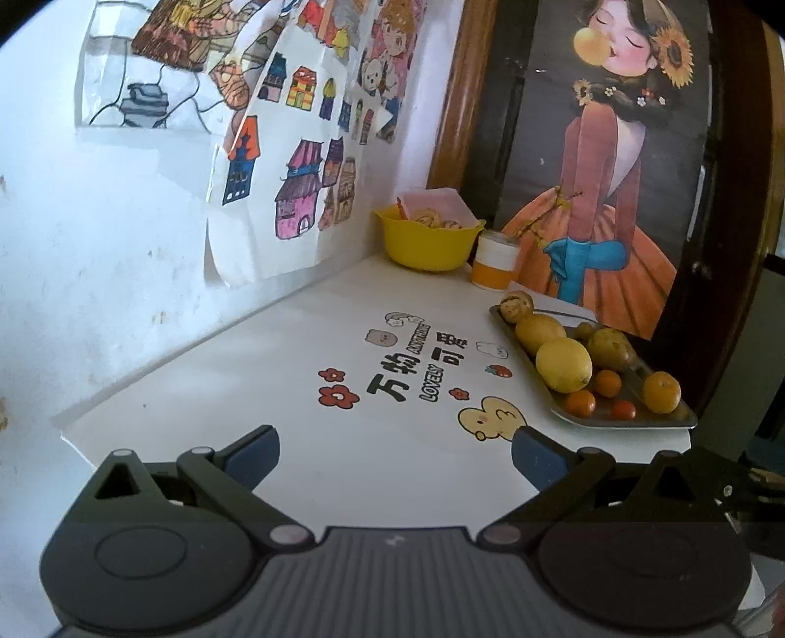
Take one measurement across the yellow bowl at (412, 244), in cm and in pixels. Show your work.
Real span: about 16.3 cm
Edges: (383, 233), (471, 248)
Span in pixels = sqrt((471 - 383)^2 + (248 - 233)^2) = 89 px
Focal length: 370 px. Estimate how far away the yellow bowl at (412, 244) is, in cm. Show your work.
Depth = focal length * real span / span in pixels = 370 * 16.3 / 89 = 67.8 cm
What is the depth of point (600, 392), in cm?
34.4
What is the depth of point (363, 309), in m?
0.445
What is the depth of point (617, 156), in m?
0.777
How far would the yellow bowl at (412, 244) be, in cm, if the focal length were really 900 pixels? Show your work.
Depth = focal length * real span / span in pixels = 900 * 16.3 / 89 = 164.8 cm
